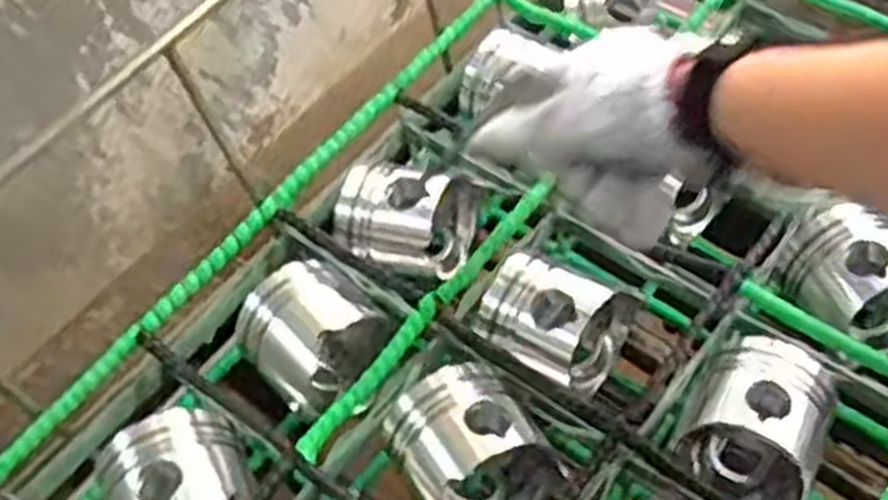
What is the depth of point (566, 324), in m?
0.655
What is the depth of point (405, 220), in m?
0.694
